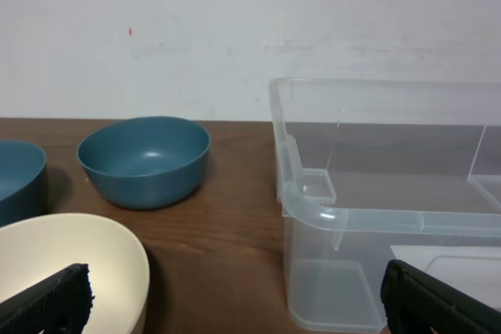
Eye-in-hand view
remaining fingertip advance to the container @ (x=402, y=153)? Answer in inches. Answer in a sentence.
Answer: In the gripper's forward direction, the gap from the tips to the container @ (x=402, y=153) measures 12.5 in.
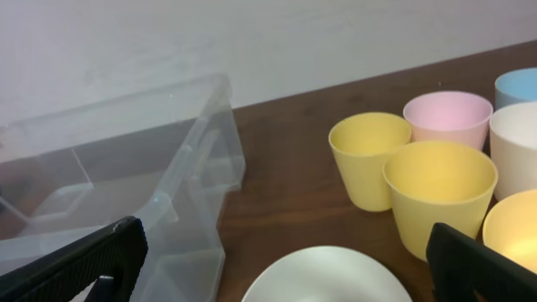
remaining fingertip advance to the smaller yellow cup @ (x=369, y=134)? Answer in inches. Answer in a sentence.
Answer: In the gripper's forward direction, the gap from the tips to the smaller yellow cup @ (x=369, y=134) measures 8.6 in.
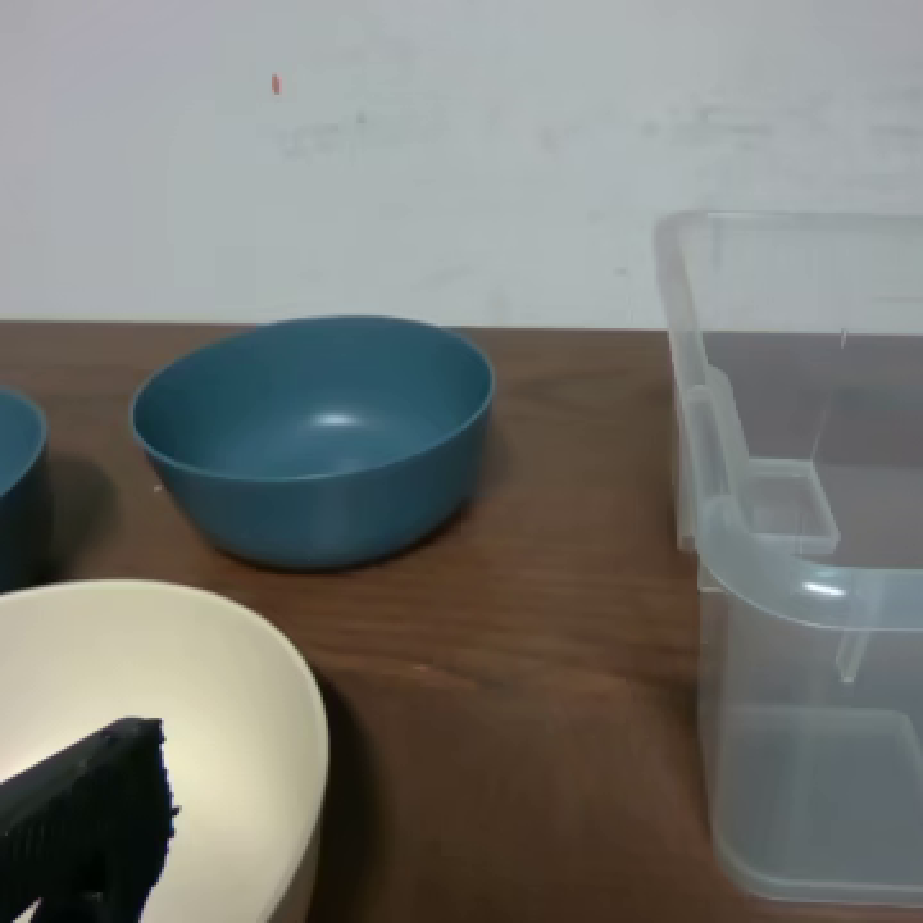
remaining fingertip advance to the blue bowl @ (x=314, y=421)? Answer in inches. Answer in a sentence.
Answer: In the gripper's forward direction, the gap from the tips to the blue bowl @ (x=314, y=421) measures 14.2 in.
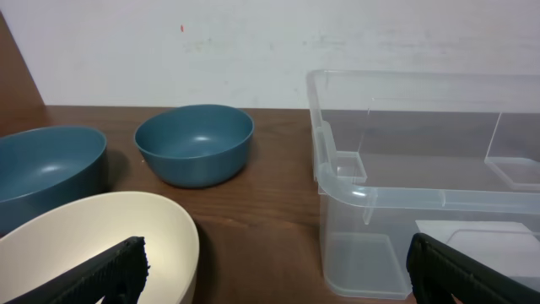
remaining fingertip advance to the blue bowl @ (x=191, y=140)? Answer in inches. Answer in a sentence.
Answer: In the gripper's forward direction, the gap from the tips to the blue bowl @ (x=191, y=140) measures 14.1 in.
